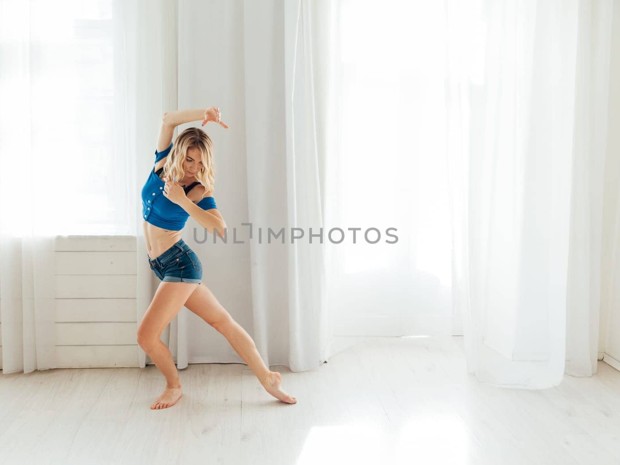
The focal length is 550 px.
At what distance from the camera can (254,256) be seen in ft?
9.69

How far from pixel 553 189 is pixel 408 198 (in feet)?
2.62

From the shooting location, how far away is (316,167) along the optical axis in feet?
9.67

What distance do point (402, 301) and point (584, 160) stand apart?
1264 mm

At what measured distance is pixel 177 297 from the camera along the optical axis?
250 cm

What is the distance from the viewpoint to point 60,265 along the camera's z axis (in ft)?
9.67

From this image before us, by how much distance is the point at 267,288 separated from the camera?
306 centimetres

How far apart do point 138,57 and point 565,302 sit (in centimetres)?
251

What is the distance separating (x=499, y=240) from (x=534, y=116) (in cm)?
66

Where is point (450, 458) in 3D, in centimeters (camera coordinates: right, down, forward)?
(56, 90, 221)

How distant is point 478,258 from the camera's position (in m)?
2.88

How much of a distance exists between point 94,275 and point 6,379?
2.28 feet

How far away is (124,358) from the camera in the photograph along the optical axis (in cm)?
303

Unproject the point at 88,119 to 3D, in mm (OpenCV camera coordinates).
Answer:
(-1178, -601, 2906)

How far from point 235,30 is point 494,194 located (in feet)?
5.23

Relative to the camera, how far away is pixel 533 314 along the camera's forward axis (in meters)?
2.92

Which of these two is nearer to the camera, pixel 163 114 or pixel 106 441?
pixel 106 441

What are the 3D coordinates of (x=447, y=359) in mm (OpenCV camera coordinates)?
(781, 725, 3173)

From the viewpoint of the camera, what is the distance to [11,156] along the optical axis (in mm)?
2804

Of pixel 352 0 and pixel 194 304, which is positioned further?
pixel 352 0
